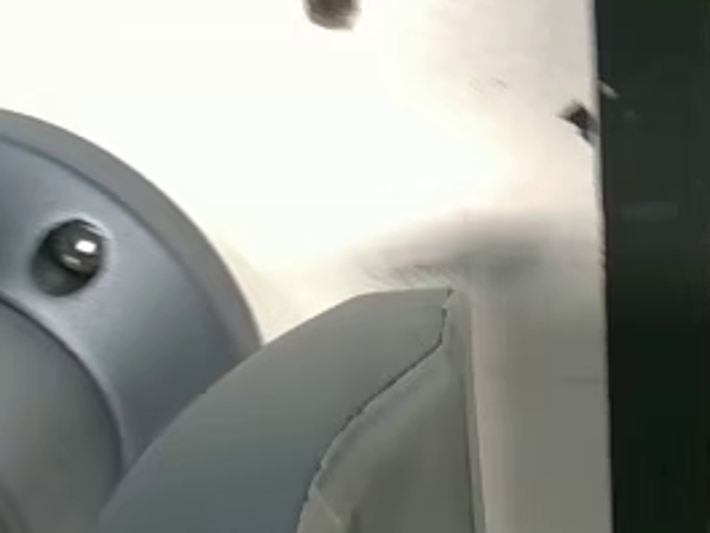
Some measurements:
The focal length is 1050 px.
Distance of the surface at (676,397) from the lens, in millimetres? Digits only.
187

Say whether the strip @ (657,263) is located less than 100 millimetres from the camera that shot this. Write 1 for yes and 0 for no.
0

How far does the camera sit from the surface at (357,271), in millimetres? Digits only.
190

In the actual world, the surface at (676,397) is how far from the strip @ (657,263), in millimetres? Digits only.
27

